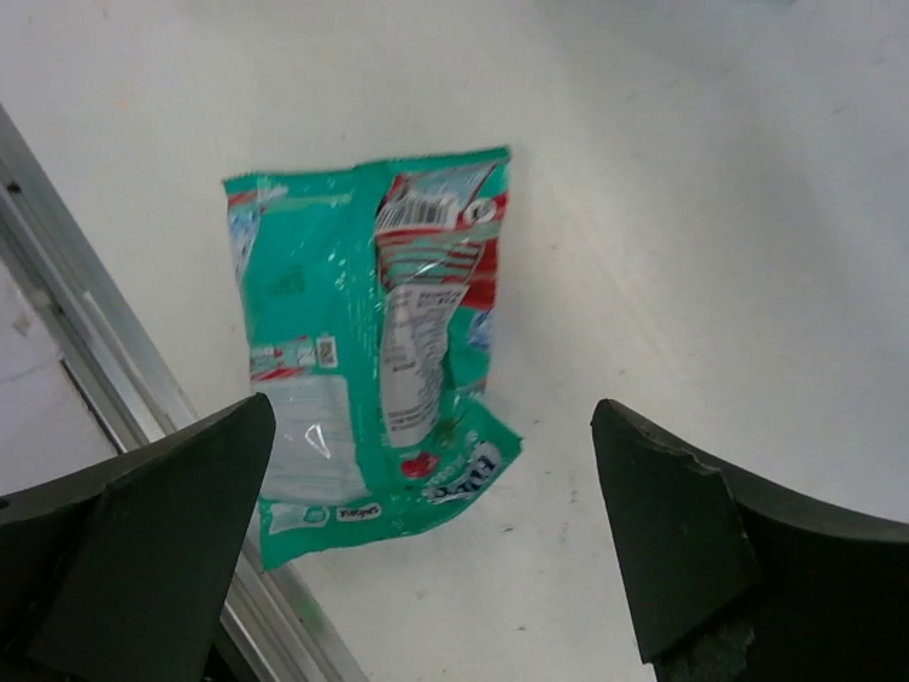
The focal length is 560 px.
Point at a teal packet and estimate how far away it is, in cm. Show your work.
Location: (367, 263)
Edge pixels: (365, 164), (403, 535)
Span in pixels = sqrt((403 - 365)**2 + (535 - 164)**2) = 373 px
Physical span ~ 15.4 cm
Distance from the camera = focal length * physical span / span in pixels = 560 * 15.4 / 373 = 23.1 cm
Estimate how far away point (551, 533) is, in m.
0.260
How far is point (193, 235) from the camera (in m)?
0.261
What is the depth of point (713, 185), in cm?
23.1
